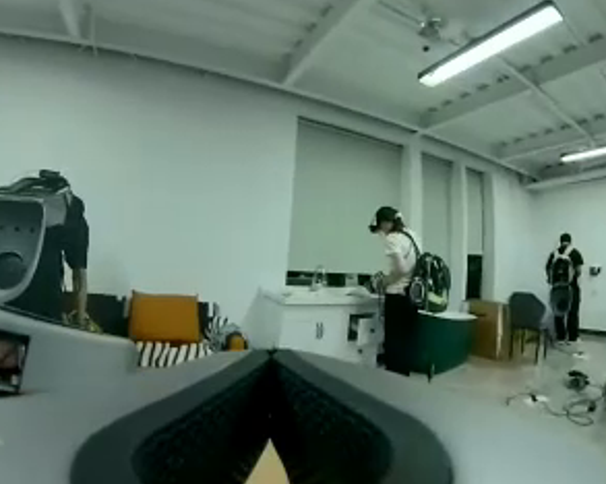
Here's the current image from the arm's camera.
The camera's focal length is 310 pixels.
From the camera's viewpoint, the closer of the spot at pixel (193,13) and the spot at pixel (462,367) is the spot at pixel (193,13).
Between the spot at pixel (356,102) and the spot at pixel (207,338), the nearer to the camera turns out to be the spot at pixel (207,338).
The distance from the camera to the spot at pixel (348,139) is 3.48 meters.
